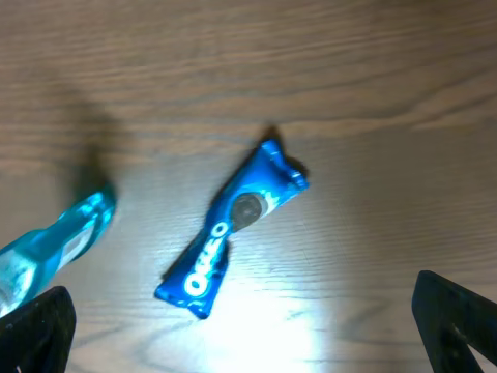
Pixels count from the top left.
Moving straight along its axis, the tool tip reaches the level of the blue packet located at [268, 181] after 20 centimetres.
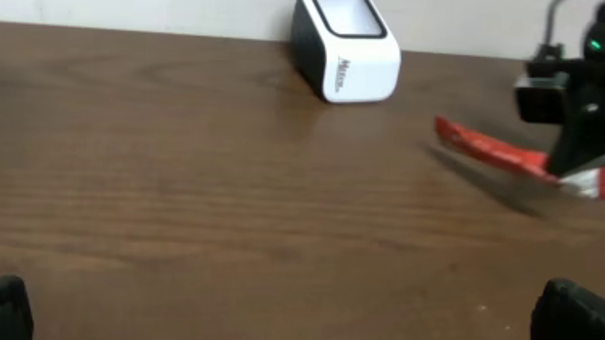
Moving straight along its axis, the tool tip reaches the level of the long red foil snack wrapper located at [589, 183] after 25 centimetres.
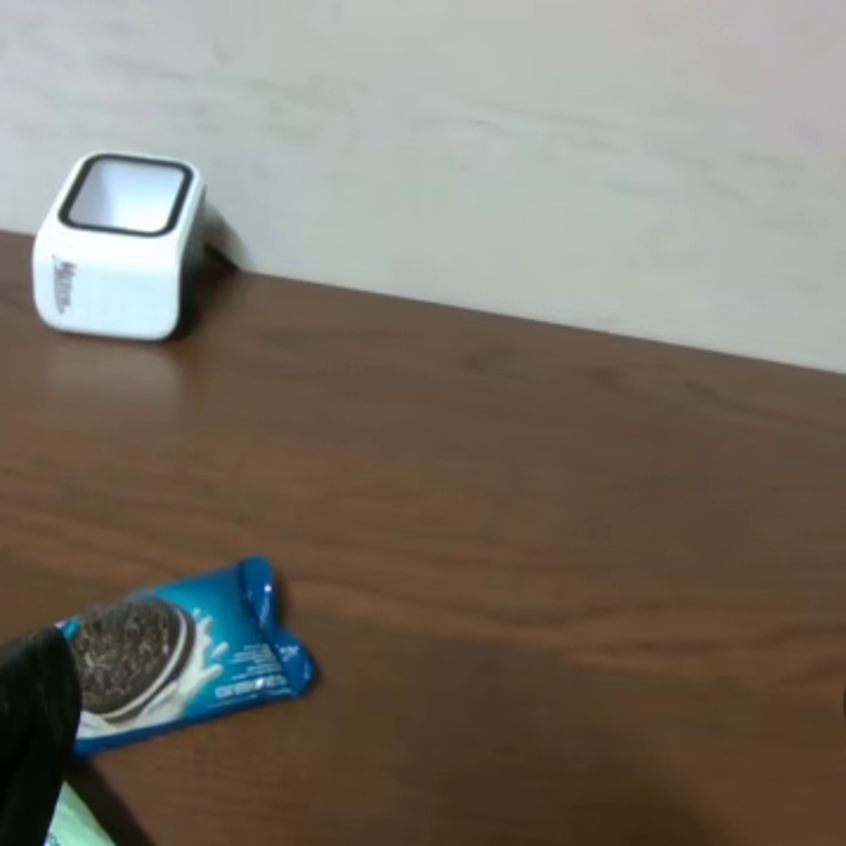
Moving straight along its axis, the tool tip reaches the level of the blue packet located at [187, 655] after 13 centimetres.
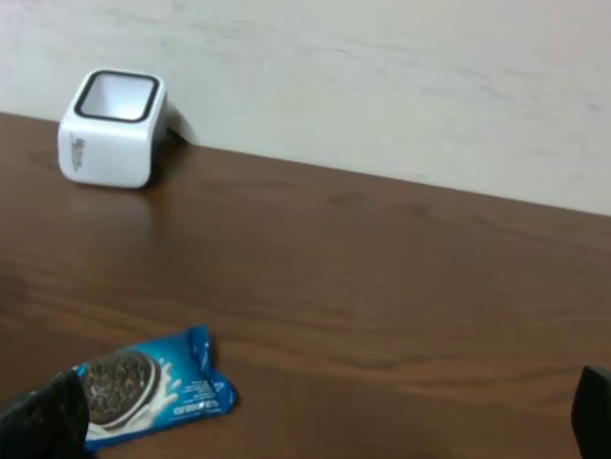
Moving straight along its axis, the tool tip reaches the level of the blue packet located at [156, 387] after 13 centimetres.
